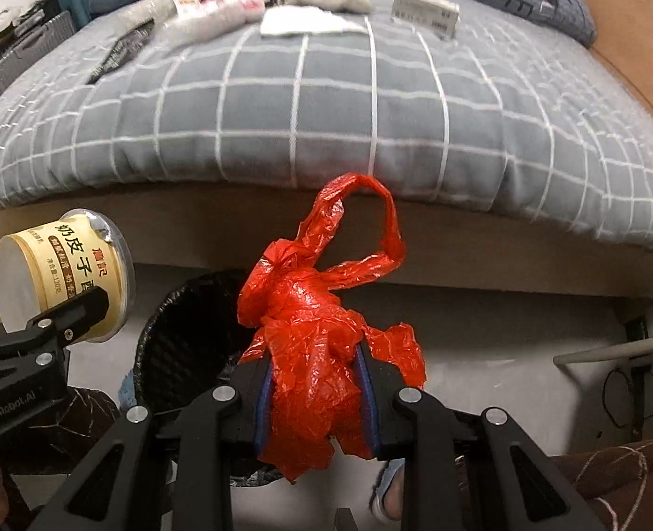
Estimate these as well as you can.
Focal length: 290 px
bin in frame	yes
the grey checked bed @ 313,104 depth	6.2 inches
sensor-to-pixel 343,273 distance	6.1 inches
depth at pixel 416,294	24.9 inches
